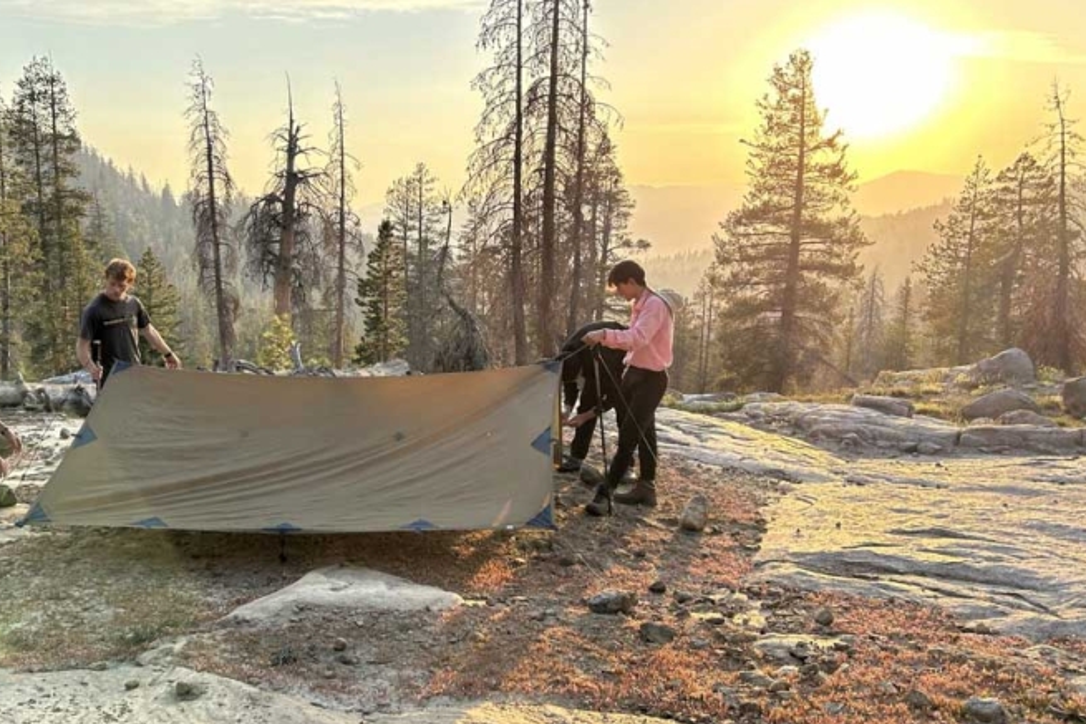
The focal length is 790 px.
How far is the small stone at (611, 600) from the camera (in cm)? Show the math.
Edge pixels: (585, 601), (638, 601)
Actual size: about 36.3 cm
Apparent size = 638 - 585 = 53 px
Distance from the camera = focal length * actual size / apparent size = 790 * 36.3 / 53 = 541.1 cm
